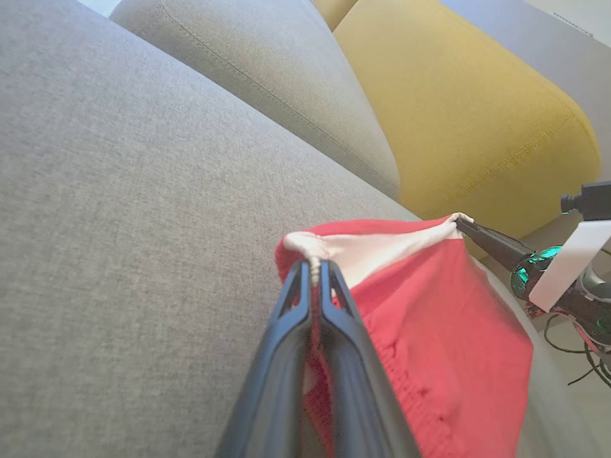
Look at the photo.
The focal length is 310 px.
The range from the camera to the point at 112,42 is 194 mm.
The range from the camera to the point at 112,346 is 94 mm.
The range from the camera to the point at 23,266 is 91 mm.
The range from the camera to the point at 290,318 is 76 mm.
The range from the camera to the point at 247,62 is 441 mm.
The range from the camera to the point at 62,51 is 158 mm.
